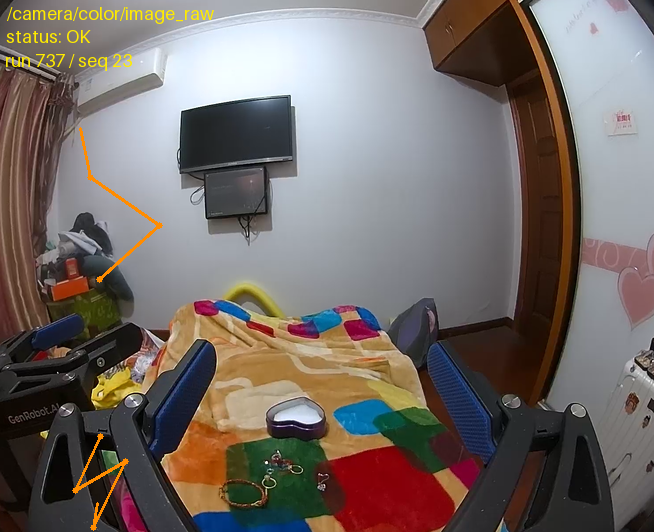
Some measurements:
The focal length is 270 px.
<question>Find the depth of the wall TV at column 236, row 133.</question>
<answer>146cm</answer>
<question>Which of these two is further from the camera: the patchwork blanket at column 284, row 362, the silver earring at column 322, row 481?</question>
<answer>the patchwork blanket</answer>
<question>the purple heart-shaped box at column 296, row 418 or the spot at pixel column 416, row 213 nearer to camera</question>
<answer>the purple heart-shaped box at column 296, row 418</answer>
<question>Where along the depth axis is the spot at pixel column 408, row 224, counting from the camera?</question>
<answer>173cm</answer>
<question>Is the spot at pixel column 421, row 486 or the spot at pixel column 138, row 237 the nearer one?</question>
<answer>the spot at pixel column 421, row 486</answer>
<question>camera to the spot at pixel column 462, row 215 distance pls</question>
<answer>176cm</answer>
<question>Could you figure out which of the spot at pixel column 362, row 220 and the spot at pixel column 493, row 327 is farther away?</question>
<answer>the spot at pixel column 493, row 327</answer>
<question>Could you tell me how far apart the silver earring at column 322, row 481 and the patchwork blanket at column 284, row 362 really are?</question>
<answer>35cm</answer>
